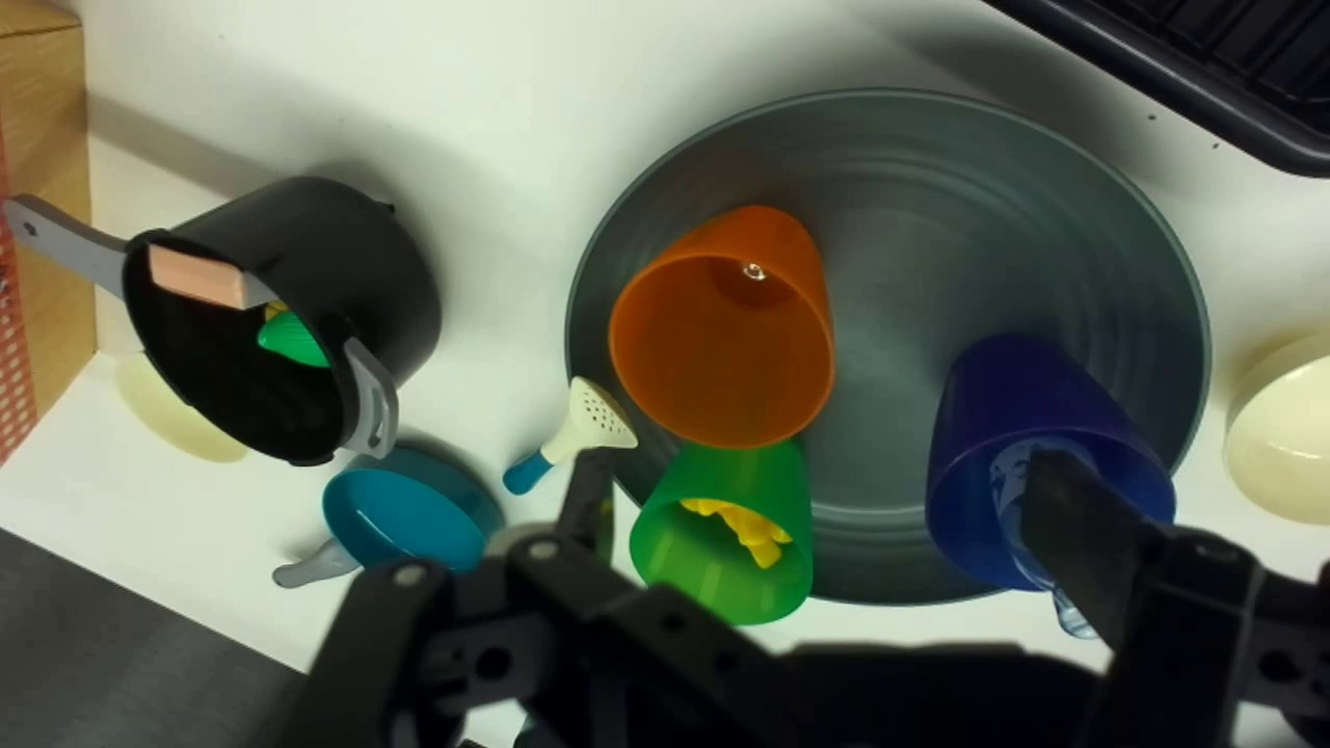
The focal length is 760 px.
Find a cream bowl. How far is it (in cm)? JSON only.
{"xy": [1288, 436], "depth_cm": 29.1}
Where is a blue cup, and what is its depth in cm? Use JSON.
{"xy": [1023, 416], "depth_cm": 25.7}
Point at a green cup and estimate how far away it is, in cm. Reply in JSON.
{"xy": [717, 541], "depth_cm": 36.1}
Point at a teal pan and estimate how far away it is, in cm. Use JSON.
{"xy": [410, 509], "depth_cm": 49.1}
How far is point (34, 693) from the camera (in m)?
0.99
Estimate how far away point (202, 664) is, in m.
1.05
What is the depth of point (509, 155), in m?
0.33
